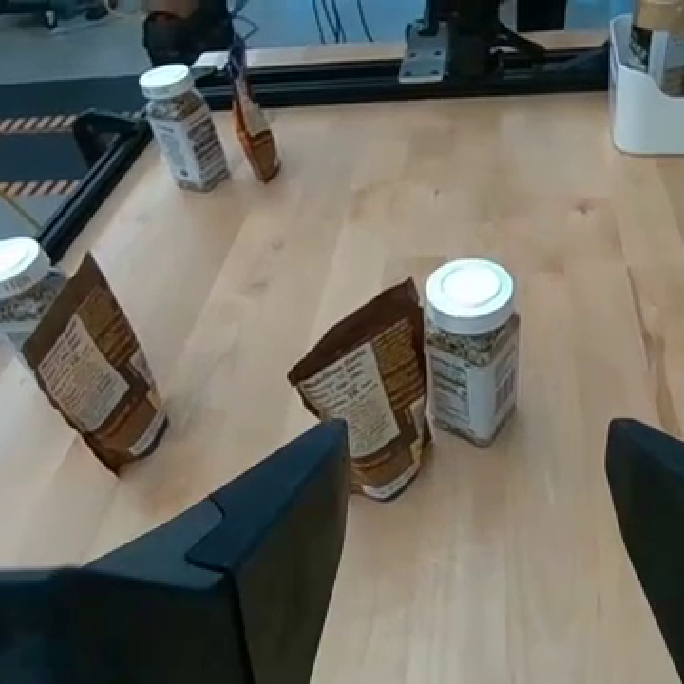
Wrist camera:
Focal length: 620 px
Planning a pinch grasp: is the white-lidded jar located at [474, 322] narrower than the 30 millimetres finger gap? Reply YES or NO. NO
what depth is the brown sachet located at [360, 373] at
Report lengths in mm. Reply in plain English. Maybe 296 millimetres.
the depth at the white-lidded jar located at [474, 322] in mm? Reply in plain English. Depth: 298 millimetres.
